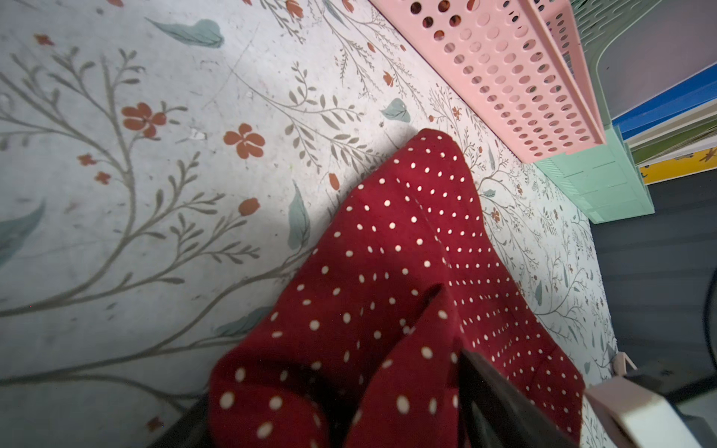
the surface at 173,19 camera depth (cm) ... 10.7
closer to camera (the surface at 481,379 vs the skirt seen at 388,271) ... surface at 481,379
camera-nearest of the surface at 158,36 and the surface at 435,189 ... surface at 158,36
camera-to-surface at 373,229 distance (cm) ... 13.5
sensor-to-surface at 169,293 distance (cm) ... 8.7
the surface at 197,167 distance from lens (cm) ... 10.1
